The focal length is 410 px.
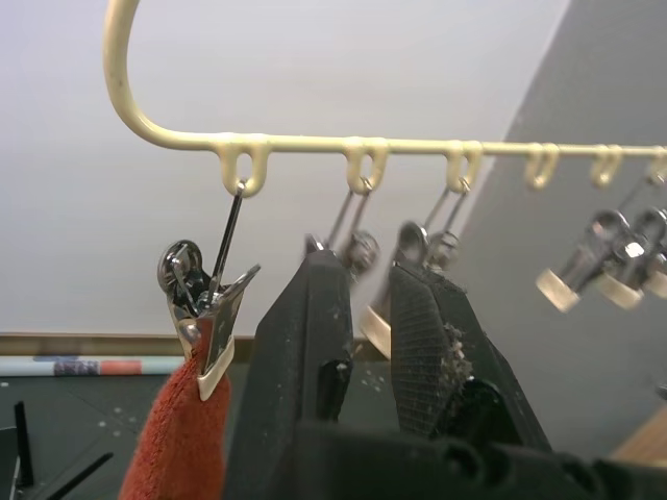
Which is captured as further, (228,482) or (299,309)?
(299,309)

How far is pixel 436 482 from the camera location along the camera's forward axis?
43mm

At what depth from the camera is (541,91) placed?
0.782 meters

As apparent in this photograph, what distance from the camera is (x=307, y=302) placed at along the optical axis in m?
0.076

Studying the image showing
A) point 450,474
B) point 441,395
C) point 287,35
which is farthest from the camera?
point 287,35

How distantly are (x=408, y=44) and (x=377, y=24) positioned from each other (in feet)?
0.215

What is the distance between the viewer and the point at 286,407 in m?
0.059

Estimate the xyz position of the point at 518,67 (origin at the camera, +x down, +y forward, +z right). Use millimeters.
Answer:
(-350, 781, 357)

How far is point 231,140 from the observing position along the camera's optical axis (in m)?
0.141

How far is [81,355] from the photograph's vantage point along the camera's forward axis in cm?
87.8

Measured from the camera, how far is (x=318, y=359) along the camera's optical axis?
6.5cm

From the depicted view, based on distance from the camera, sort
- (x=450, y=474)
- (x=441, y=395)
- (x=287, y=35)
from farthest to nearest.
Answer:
1. (x=287, y=35)
2. (x=441, y=395)
3. (x=450, y=474)

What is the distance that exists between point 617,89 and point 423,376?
79.2 cm

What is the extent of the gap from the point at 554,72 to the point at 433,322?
0.858 metres

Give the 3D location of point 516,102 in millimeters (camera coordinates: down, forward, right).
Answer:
(-295, 822, 370)

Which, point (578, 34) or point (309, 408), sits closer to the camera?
point (309, 408)

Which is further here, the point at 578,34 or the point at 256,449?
the point at 578,34

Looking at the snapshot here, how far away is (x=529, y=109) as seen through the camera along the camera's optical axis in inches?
31.74

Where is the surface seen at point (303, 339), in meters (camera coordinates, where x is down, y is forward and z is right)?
(0.015, 0.068, -0.005)

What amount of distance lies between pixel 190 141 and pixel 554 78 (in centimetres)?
82.3

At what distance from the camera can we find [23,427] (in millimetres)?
681
